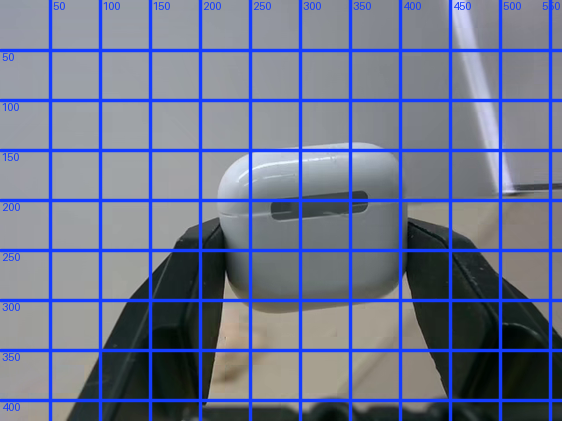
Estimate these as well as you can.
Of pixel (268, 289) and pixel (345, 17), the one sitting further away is pixel (345, 17).
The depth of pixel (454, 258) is 7.2 centimetres.
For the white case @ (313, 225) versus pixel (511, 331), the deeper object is the white case @ (313, 225).
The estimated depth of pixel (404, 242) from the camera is 9.2 centimetres.
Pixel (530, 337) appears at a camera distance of 5.9 centimetres.
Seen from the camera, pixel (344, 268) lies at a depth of 8.9 centimetres.
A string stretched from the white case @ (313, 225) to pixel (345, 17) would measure 86.3 centimetres.
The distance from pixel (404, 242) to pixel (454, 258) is 2.0 centimetres.
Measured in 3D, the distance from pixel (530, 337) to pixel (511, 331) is 0.3 centimetres.
